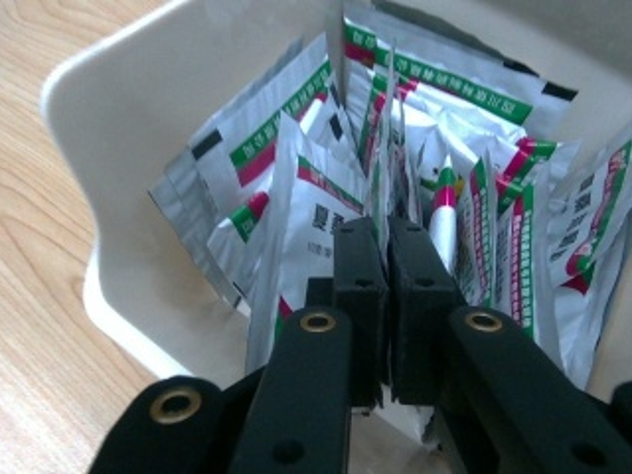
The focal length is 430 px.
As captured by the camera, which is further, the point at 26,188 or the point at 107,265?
the point at 26,188

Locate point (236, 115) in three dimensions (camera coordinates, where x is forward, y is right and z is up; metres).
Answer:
(0.123, -0.023, 0.035)

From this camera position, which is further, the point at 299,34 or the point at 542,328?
the point at 299,34

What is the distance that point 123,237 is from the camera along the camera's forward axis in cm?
12.6

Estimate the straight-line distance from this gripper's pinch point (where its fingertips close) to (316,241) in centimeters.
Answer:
1.7

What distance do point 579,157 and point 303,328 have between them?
0.126 metres

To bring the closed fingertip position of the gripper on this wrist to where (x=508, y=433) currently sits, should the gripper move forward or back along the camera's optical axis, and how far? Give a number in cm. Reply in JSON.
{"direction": "back", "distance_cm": 6.0}

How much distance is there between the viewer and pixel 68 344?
169 millimetres

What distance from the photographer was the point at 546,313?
11.3 cm

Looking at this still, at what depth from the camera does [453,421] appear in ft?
0.236

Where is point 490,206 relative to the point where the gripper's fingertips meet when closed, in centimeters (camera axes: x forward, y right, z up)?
(1.1, 3.8, 1.7)

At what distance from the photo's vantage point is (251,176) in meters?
0.132

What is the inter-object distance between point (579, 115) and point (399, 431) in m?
0.127

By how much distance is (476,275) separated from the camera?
126 mm

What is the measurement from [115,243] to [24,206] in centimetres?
10.9

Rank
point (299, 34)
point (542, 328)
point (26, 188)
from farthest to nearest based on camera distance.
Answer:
point (26, 188)
point (299, 34)
point (542, 328)

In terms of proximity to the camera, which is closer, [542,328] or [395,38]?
[542,328]

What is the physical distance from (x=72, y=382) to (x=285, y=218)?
10.9cm

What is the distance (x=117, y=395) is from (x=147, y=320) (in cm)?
4.8

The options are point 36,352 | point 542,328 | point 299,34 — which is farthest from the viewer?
point 36,352

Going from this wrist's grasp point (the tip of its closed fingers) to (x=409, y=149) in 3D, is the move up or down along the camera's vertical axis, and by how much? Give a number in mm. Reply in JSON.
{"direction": "up", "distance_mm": 38}

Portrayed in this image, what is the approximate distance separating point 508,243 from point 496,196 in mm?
15

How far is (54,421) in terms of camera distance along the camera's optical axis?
0.155 meters

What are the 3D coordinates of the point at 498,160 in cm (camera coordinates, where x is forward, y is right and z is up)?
(13.8, 6.0, 2.5)

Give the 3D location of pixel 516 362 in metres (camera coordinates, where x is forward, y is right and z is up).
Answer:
(0.061, 0.029, -0.018)

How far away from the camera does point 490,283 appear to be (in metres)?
0.123

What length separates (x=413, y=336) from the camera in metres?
0.077
